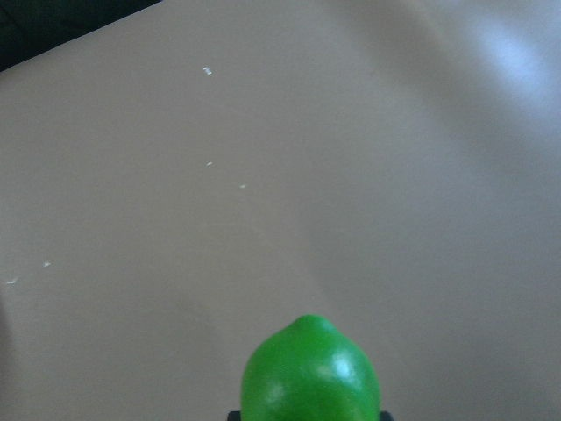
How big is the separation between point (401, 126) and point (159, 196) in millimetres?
160

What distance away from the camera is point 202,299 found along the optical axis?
23.9cm

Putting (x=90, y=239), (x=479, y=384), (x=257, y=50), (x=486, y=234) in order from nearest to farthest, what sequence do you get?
1. (x=479, y=384)
2. (x=486, y=234)
3. (x=90, y=239)
4. (x=257, y=50)

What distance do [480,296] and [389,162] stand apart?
9.3cm

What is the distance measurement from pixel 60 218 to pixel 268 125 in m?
0.147

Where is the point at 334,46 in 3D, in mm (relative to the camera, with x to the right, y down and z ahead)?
(36, -113, 277)

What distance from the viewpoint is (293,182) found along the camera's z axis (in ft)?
0.831

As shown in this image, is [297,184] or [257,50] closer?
[297,184]

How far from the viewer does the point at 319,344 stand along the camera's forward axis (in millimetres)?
135

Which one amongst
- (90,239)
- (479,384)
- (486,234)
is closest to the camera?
(479,384)

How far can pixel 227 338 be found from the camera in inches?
9.13

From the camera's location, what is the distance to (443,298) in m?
0.228

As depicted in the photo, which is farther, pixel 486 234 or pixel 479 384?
pixel 486 234

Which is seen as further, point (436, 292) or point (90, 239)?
point (90, 239)

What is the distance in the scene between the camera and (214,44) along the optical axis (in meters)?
0.287

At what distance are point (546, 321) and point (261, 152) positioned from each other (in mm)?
189

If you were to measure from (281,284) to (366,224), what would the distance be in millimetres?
62

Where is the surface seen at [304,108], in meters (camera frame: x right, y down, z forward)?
(0.015, -0.068, 0.267)

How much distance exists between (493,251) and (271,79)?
0.574 ft

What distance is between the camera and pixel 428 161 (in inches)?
9.80

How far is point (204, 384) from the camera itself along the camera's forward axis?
226 millimetres

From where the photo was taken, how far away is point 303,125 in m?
0.263

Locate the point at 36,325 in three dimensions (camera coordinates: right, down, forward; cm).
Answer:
(-14.7, 6.8, 24.4)
